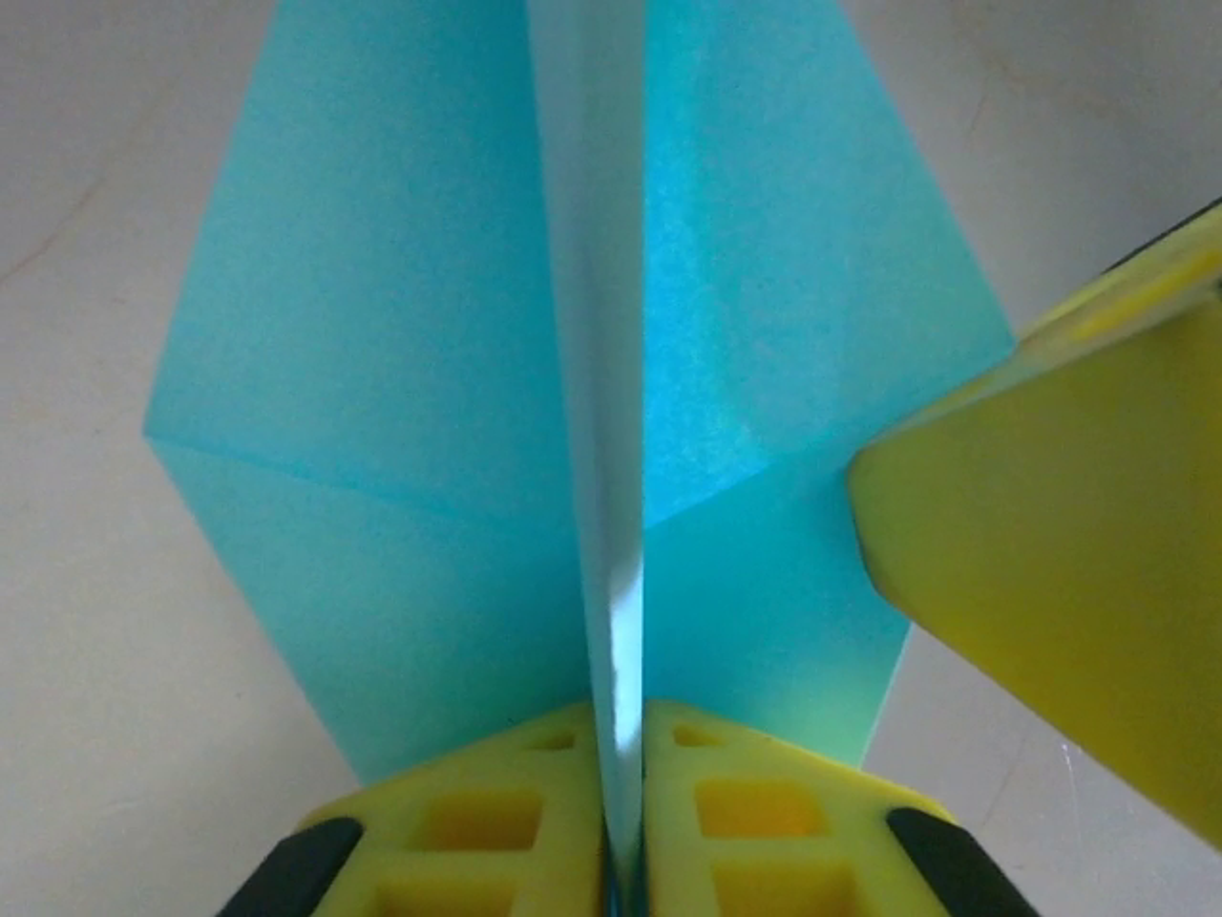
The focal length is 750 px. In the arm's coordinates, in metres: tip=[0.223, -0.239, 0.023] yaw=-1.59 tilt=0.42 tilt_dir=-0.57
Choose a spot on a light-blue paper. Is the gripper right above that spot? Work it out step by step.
Light-blue paper: pixel (354, 425)
Where the gripper would land: (612, 712)
Error right in the image ≈ -0.030 m
Error up in the image ≈ 0.039 m
Image right, in the arm's axes = (cos(yaw), sin(yaw)) = (cos(-1.59), sin(-1.59)) = (-0.019, -1.000)
Image up, in the arm's axes = (-sin(yaw), cos(yaw)) = (1.000, -0.019)
Move = error right · image right + error up · image up = -0.030 · (-0.019, -1.000) + 0.039 · (1.000, -0.019) = (0.040, 0.029) m
Goal = tip + move = (0.223, -0.239) + (0.040, 0.029) = (0.263, -0.210) m
Length of the move = √(0.040² + 0.029²) = 0.049 m
Lined up (within 0.02 m)? 0.049 ≥ 0.02, so no
